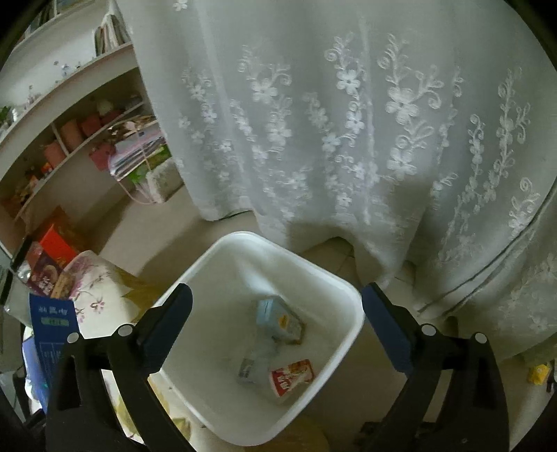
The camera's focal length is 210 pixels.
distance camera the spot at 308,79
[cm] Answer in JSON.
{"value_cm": 26.0}
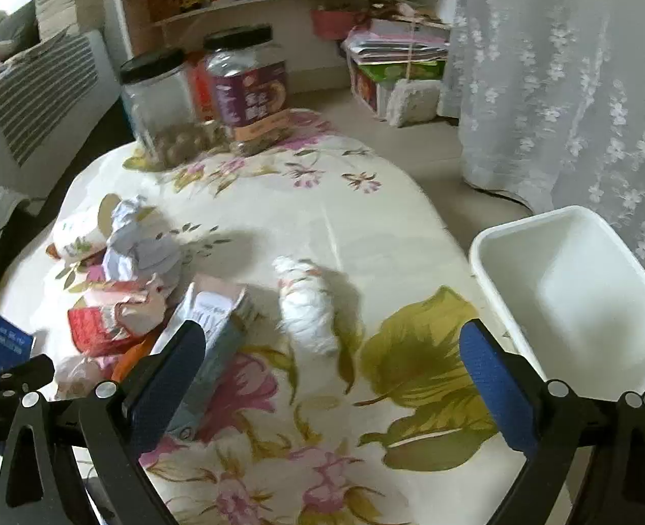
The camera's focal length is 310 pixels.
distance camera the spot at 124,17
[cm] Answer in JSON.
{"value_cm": 50.5}
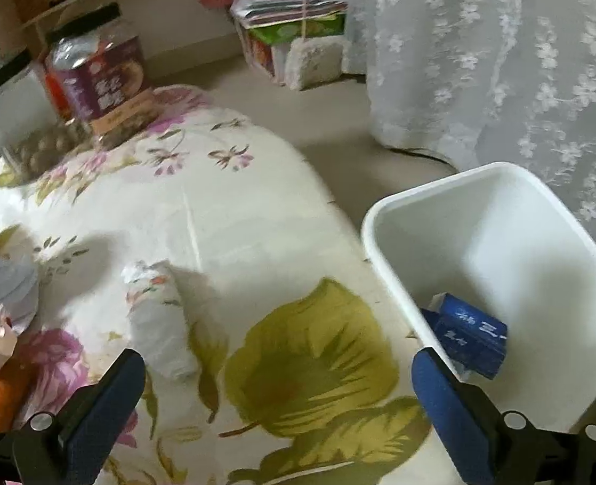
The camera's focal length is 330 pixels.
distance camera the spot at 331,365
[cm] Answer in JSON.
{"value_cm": 18.2}
